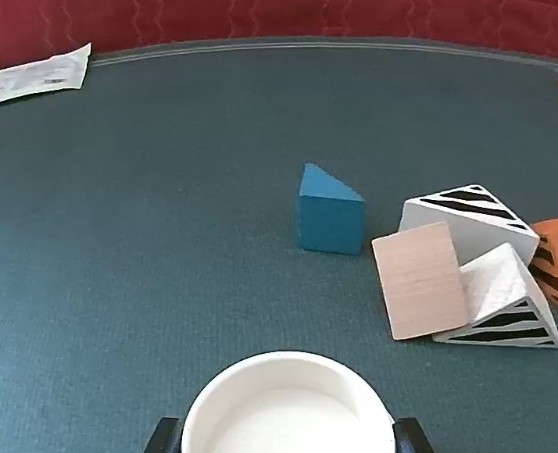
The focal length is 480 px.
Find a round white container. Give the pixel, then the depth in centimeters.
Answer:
(288, 450), 10.2 centimeters

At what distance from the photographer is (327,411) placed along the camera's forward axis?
11.0cm

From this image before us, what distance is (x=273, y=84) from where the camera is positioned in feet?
1.22

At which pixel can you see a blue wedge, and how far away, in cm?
(327, 210), 19.5 cm

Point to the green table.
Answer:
(56, 300)

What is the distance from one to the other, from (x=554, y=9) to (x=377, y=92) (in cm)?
34.4

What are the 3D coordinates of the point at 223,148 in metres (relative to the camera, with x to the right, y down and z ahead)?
(-0.033, -0.048, 0.288)

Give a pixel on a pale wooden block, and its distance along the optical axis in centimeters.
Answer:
(420, 280), 16.8 centimeters

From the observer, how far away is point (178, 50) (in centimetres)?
45.3

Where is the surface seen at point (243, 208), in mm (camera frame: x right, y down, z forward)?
(-17, -9, 237)

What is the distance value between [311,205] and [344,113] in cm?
15.7

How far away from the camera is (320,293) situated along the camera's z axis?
7.47 inches

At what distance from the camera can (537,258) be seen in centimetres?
18.7

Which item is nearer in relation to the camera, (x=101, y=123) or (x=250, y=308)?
(x=250, y=308)

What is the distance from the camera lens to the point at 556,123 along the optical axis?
0.35 m

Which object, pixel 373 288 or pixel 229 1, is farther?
pixel 229 1

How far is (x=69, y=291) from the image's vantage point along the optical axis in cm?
19.0

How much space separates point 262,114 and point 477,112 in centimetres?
16.8

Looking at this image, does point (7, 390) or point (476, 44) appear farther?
point (476, 44)

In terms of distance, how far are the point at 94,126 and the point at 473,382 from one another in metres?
0.29

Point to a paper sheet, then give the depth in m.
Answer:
(21, 85), 0.392 m

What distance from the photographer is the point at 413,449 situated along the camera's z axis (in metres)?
0.09
